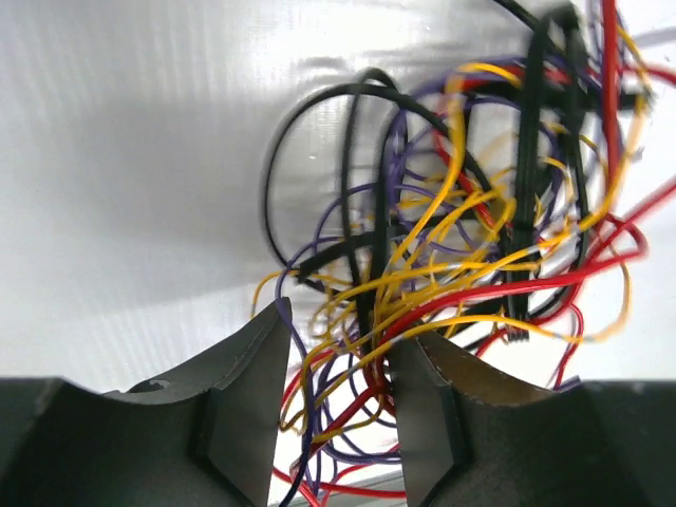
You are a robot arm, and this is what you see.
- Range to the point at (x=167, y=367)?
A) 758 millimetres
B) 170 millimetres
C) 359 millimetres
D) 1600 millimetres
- B)
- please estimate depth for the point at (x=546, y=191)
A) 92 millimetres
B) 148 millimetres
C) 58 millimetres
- B)
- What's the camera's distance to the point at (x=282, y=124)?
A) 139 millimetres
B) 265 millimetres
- A)
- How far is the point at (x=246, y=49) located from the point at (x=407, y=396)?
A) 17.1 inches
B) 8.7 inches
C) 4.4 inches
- C)
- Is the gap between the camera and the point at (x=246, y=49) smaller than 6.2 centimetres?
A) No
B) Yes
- A)
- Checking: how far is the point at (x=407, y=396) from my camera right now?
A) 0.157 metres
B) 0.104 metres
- B)
